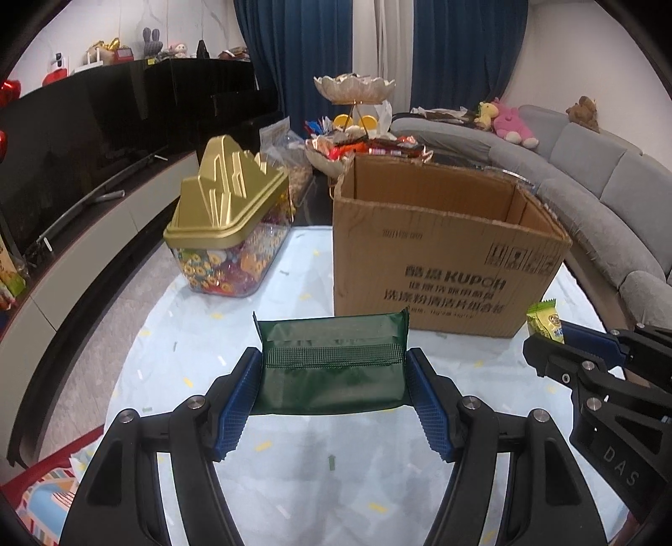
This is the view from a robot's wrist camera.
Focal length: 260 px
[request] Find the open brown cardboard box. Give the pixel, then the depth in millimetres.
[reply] x=441, y=261, 210 millimeters
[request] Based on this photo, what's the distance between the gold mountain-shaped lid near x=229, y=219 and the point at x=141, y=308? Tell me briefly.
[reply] roughly 925 millimeters
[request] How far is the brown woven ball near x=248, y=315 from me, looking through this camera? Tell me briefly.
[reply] There isn't a brown woven ball in this view.
